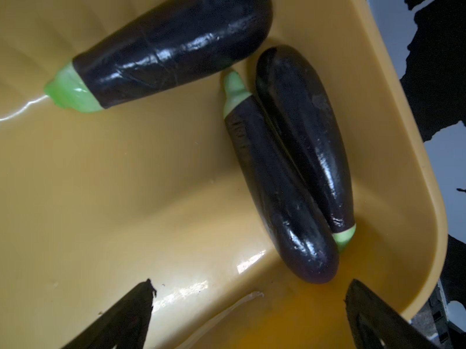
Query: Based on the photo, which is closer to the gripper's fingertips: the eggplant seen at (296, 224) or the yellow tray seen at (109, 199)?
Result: the eggplant
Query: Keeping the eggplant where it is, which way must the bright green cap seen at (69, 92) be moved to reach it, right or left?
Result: right
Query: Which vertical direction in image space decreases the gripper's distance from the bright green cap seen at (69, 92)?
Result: up
